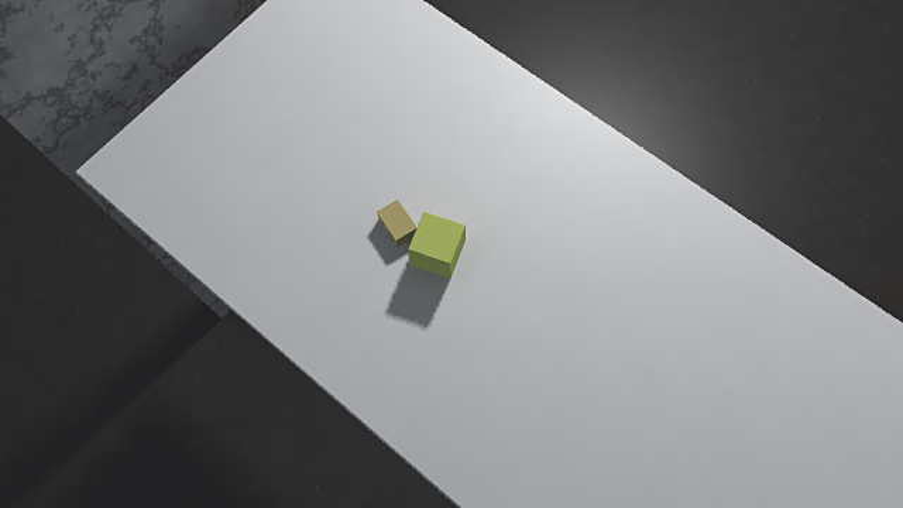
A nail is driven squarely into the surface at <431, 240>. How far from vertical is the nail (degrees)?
0°.
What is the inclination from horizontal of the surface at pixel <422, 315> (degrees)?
0°.
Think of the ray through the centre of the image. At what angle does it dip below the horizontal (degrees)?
69°.
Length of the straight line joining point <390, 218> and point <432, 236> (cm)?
8 centimeters.
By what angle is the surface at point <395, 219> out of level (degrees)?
0°.
